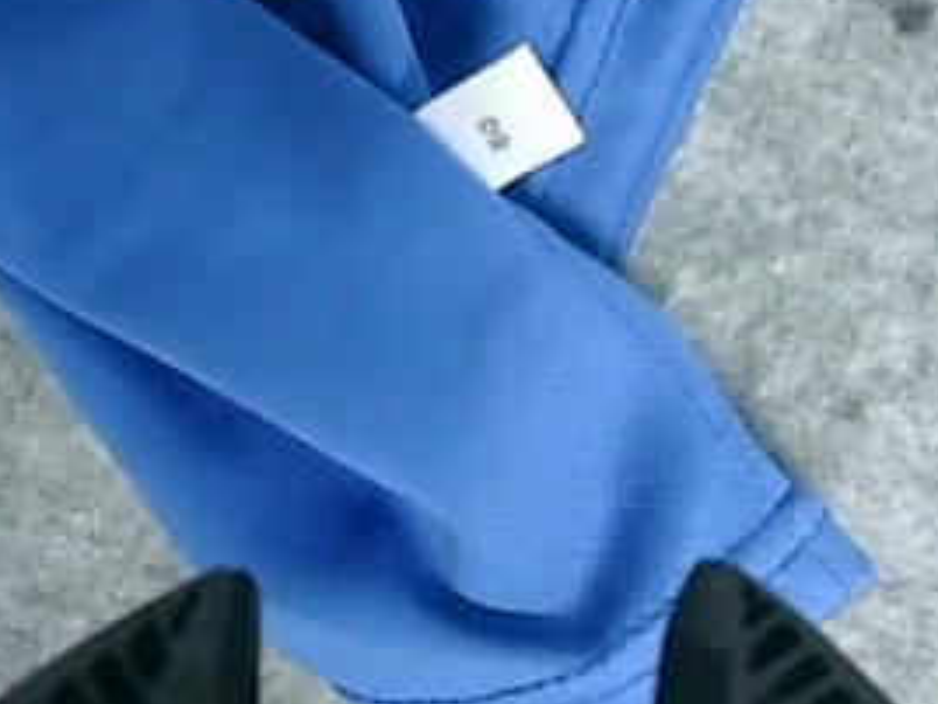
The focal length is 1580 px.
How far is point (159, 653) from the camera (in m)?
0.119
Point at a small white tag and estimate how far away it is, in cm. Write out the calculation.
Position in the image: (505, 120)
Edges: (455, 154), (556, 91)
Size in the image = √((556 − 455)² + (154 − 91)²) = 119 px
Actual size ≈ 1.6 cm
Depth = focal length × actual size ÷ size in the image = 1580 × 1.6 ÷ 119 = 21.2 cm
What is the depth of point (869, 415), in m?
0.229
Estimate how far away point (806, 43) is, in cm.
22.8
